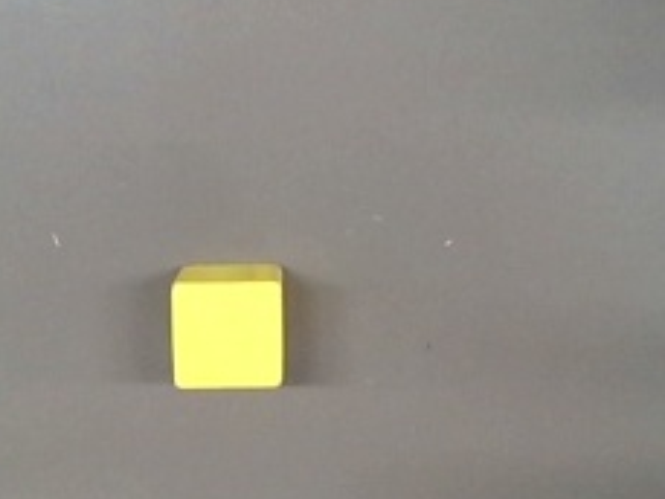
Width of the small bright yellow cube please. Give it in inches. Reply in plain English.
Measured across, the small bright yellow cube comes to 2.0 in.

